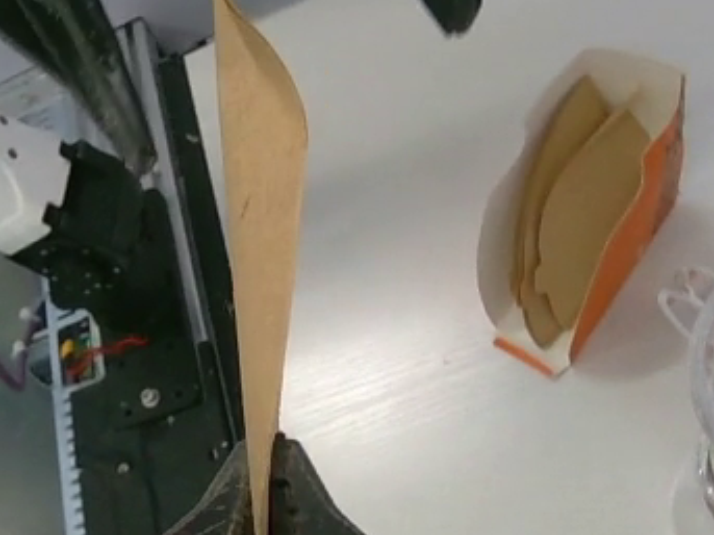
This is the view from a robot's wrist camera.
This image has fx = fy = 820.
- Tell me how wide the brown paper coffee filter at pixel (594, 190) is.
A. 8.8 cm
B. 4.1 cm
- B
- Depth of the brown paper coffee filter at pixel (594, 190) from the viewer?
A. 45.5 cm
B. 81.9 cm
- A
